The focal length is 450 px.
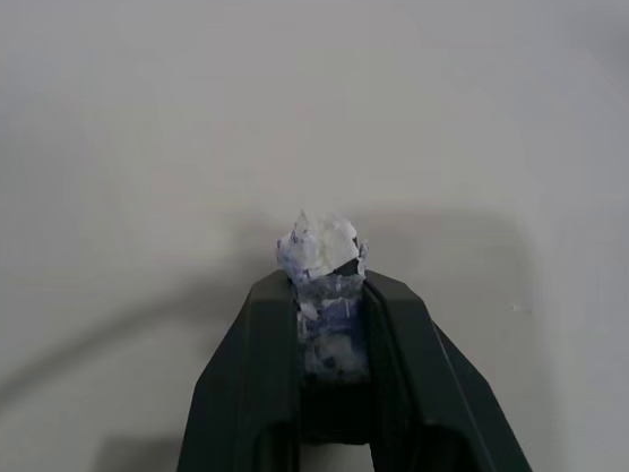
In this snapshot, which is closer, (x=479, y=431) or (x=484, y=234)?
(x=479, y=431)

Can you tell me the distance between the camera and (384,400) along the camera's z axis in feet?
0.224

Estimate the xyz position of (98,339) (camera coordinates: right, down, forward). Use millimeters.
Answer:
(-47, 22, 94)

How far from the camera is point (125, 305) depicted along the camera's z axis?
0.099 metres

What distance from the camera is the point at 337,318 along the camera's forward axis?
80mm

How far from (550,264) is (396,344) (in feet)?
0.234

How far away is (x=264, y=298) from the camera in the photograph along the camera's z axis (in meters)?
0.074

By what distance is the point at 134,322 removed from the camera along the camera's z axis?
0.097m

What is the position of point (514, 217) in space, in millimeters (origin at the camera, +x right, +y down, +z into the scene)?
(54, -5, 123)

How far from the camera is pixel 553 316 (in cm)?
11.1

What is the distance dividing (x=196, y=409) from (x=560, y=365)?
8.7cm

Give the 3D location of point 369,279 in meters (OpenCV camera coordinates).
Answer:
(0.010, 0.008, 0.085)

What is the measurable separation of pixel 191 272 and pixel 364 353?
0.047 metres

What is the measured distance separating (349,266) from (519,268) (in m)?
0.057

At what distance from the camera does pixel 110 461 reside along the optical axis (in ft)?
0.274

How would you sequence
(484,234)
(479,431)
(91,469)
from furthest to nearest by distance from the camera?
(484,234), (91,469), (479,431)

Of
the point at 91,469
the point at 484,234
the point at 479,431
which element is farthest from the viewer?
the point at 484,234

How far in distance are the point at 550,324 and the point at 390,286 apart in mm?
54

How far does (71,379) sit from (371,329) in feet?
0.209

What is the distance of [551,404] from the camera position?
101 millimetres

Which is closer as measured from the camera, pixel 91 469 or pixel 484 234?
pixel 91 469

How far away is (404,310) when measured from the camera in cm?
7.3

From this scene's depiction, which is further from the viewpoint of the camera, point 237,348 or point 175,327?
point 175,327
